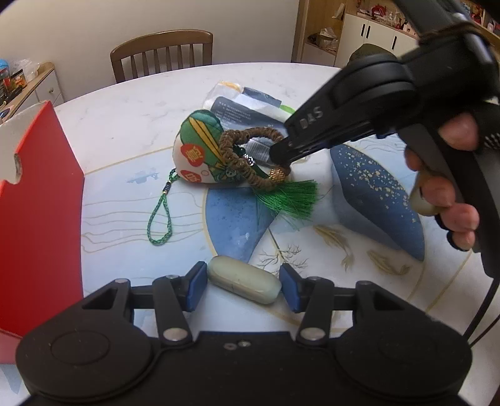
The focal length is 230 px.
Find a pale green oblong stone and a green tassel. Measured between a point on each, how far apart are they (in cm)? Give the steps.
Pale green oblong stone: pixel (244, 283), depth ≈ 15.0 cm
Green tassel: pixel (292, 197), depth ≈ 21.9 cm
Offset in the image plane ≈ 7.7 cm
Depth offset = 21.9 - 15.0 = 6.9 cm
Total distance = √(offset in the image plane² + depth offset²) = √(7.7² + 6.9²) = 10.3 cm
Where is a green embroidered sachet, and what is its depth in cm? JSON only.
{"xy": [200, 150], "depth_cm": 18.9}
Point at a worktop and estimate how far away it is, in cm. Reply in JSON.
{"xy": [131, 103], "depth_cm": 33.3}
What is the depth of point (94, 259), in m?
0.167
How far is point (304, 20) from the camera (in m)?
2.081
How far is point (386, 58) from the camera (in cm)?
7.0
